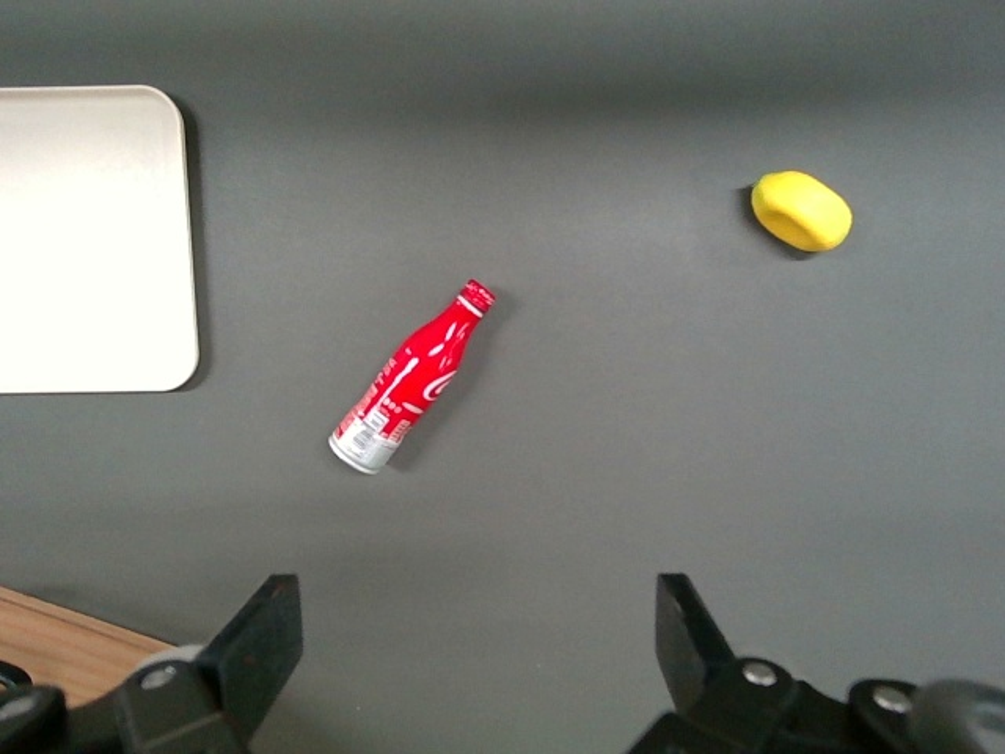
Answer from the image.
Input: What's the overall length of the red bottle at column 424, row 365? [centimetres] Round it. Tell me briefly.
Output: About 19 centimeters, I think.
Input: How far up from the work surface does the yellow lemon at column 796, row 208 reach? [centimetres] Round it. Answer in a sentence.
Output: Its top is 6 centimeters up.
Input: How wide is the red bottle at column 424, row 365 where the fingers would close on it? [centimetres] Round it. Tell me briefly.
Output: Approximately 5 centimeters.
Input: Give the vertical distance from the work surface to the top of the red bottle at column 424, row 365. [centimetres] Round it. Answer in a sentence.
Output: Its top is 5 centimeters up.
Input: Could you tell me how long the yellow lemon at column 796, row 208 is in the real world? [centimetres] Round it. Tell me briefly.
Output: 8 centimeters.
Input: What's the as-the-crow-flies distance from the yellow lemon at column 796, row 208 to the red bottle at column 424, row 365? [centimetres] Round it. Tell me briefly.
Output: Straight line: 33 centimeters.
